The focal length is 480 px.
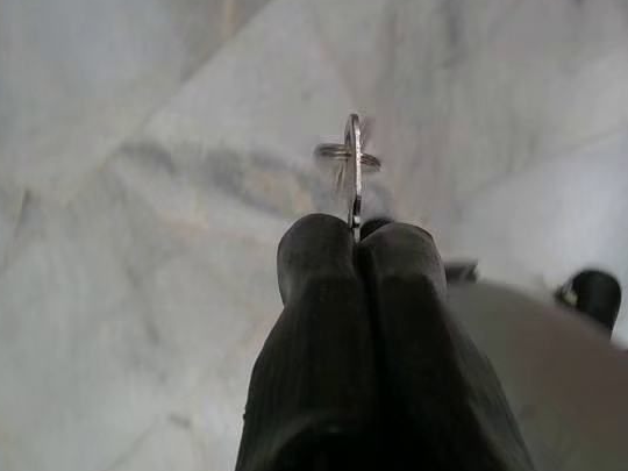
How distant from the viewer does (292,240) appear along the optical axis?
0.093 meters

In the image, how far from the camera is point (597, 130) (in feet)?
1.989

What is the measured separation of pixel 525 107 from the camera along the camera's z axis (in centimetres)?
61.1

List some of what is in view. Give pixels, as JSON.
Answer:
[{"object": "key ring", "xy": [351, 158]}]

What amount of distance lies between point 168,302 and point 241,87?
313mm

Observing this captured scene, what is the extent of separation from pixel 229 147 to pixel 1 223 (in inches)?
13.71

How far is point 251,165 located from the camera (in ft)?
2.095

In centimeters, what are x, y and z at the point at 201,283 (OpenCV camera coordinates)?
(-15.5, 6.6, 65.1)

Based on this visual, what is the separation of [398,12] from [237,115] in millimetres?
257

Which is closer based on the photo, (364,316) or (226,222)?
(364,316)

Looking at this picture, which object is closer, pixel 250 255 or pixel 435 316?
pixel 435 316

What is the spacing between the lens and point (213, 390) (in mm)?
652

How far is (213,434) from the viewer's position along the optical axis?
653 millimetres

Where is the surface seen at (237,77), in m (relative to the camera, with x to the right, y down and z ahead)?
(-0.104, -0.215, 0.639)

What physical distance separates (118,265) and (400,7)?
529 millimetres

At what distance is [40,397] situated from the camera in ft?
2.216

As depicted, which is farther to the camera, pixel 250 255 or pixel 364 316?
pixel 250 255

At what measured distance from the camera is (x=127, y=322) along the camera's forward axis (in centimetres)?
66.4
